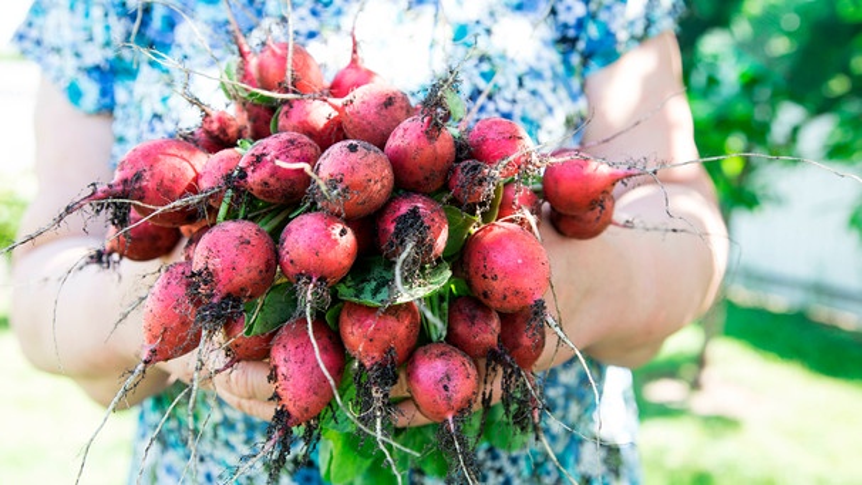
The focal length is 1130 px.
The image puts the fresh produce near (x=505, y=266) at a depth of seventeen inches.
Going straight from the red radish near (x=155, y=181) to the leaf near (x=383, y=279) covers four inches.
